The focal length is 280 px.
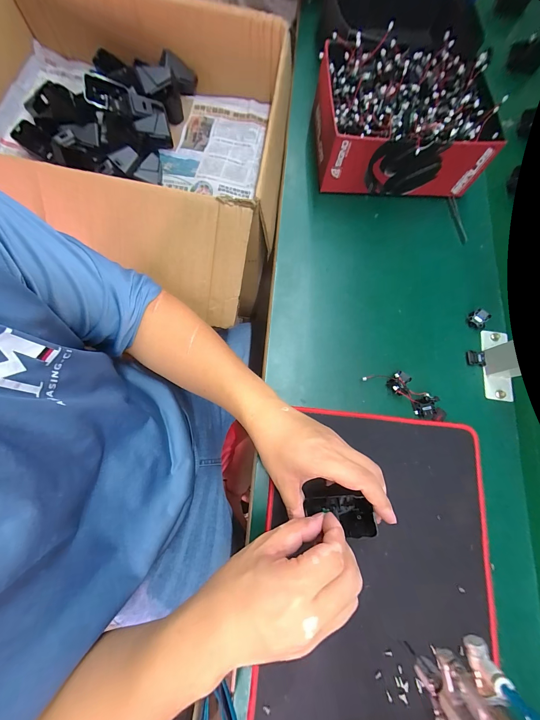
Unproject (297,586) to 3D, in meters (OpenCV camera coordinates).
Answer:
(0.020, 0.167, 0.208)

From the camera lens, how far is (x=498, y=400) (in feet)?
1.250

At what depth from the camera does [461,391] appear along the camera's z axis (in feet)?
1.263

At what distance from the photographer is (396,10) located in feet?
1.645

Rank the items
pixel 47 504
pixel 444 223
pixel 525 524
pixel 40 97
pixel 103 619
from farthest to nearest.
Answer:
pixel 40 97, pixel 444 223, pixel 525 524, pixel 103 619, pixel 47 504

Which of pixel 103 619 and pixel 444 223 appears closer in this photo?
pixel 103 619

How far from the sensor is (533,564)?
13.43 inches

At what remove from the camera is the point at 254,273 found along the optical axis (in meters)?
0.535

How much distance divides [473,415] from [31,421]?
480 millimetres

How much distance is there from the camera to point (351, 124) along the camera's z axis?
0.390 metres

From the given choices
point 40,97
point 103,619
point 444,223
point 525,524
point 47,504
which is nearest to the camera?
point 47,504

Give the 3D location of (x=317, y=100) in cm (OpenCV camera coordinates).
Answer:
(7.7, -41.6, 45.2)

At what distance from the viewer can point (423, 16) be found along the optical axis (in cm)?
51.1

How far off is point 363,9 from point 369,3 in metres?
0.010

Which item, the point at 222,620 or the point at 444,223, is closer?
the point at 222,620

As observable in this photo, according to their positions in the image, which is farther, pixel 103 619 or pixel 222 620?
pixel 103 619

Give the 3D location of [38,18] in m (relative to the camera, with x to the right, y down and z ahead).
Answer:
(-0.378, -0.559, 0.460)

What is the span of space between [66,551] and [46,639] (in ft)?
0.190

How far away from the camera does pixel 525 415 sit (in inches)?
15.11

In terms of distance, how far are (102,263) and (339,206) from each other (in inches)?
13.90

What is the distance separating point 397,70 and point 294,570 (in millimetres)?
580

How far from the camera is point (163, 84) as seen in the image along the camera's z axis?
1.589 feet

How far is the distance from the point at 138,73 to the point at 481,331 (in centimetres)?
69.7
